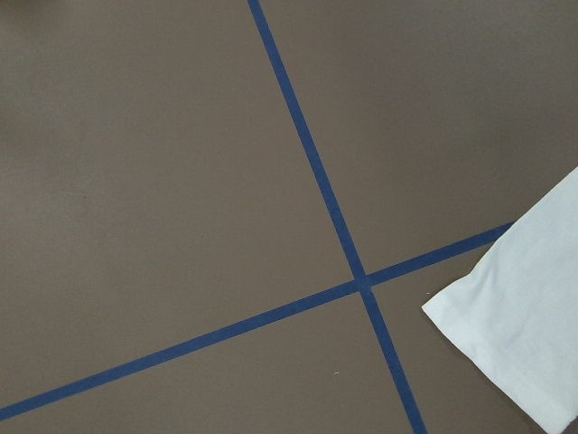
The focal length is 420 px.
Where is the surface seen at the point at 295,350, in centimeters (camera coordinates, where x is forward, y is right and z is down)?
(34.7, 0.5, 10.8)

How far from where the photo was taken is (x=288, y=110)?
0.379 m

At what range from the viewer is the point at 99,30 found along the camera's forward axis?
41.4 cm

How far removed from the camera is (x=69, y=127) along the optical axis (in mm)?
402

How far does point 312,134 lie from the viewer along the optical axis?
14.70 inches

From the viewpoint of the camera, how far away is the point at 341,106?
0.374m

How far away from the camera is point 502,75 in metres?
0.362

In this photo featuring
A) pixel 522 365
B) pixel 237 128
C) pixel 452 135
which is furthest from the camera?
pixel 237 128

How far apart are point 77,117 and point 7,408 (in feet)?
0.886

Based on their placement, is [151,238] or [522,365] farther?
[151,238]

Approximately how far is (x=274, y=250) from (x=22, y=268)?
0.234m

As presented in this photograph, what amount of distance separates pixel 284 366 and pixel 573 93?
33.3 centimetres

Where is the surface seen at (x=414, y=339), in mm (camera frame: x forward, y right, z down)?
(338, 100, 96)

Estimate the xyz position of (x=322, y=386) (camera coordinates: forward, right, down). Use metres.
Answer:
(0.340, 0.027, 0.135)

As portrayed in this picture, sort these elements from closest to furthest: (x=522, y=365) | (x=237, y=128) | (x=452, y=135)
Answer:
(x=522, y=365), (x=452, y=135), (x=237, y=128)

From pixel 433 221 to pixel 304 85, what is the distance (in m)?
0.165

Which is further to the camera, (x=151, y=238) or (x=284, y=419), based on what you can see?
(x=151, y=238)

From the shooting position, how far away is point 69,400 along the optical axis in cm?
36.2

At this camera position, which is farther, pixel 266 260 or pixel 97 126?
pixel 97 126

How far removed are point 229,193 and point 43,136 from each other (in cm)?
19.4

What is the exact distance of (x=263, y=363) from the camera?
34.8 centimetres

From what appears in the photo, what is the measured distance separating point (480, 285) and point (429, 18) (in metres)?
0.239

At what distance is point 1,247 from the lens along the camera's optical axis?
0.391 meters
